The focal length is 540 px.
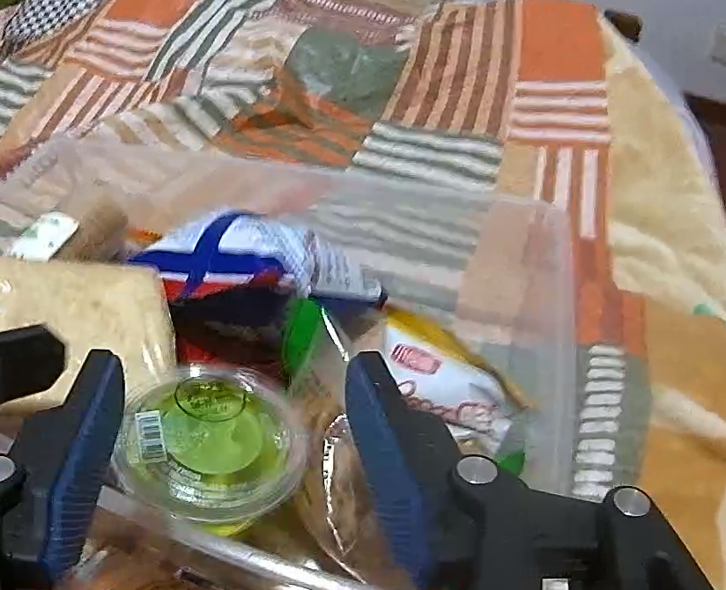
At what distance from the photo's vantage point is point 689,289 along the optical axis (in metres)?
0.372

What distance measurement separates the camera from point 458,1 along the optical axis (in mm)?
689

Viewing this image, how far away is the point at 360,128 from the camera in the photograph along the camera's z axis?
1.613 ft

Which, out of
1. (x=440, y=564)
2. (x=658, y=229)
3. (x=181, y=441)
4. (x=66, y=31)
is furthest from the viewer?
(x=66, y=31)

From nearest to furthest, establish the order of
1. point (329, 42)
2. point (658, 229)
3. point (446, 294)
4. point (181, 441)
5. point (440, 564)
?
point (440, 564) < point (181, 441) < point (446, 294) < point (658, 229) < point (329, 42)

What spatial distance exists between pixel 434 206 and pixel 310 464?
11.7 cm

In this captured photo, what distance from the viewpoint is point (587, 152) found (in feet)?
1.484

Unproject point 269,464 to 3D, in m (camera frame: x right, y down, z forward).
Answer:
(-0.025, 0.049, 0.150)

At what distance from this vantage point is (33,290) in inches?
6.20

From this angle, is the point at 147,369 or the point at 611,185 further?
the point at 611,185

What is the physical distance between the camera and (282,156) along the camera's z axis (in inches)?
17.66

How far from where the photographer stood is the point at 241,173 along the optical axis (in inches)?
9.23

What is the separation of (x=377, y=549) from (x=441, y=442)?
0.062 meters

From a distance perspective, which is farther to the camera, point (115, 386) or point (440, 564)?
point (115, 386)

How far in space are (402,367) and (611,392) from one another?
0.102 m

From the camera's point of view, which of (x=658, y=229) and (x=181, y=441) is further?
(x=658, y=229)

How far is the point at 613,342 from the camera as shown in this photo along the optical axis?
24.0 centimetres

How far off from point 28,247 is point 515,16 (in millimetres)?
588

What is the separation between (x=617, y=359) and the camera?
0.760ft

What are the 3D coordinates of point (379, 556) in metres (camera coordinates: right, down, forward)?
(0.008, 0.070, 0.135)

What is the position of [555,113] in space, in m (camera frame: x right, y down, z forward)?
(0.194, -0.167, 0.487)

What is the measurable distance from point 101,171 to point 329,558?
0.216m
